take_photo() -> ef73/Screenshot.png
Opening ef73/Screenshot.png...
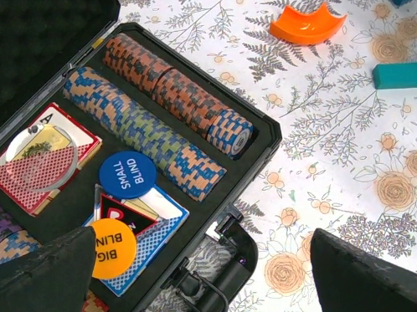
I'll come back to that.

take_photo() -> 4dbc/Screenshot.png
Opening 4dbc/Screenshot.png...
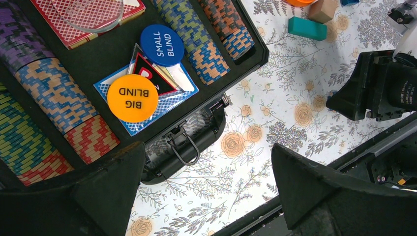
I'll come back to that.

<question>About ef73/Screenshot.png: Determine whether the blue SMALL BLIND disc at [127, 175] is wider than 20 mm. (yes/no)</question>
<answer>Yes.</answer>
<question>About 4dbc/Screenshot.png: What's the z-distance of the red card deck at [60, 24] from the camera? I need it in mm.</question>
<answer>201</answer>
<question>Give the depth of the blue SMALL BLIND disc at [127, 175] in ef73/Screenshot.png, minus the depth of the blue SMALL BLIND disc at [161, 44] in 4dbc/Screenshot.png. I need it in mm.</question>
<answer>86</answer>
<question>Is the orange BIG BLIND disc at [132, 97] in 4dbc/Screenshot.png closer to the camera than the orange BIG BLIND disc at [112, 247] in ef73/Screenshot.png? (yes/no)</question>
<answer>Yes.</answer>
